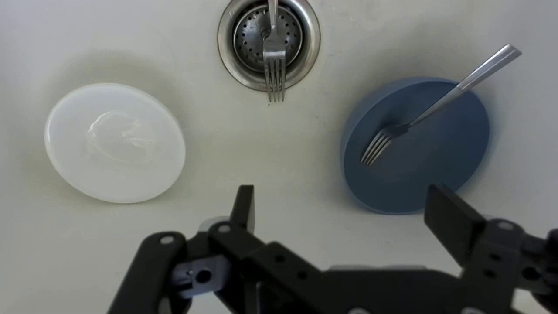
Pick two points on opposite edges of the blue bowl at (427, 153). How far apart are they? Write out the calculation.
Real size: about 16.9 cm
Edges: (345, 180), (481, 103)
Size in pixels = sqrt((481 - 345)^2 + (180 - 103)^2) = 156 px
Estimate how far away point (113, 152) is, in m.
0.354
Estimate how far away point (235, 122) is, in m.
0.398
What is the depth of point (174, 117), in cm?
34.7
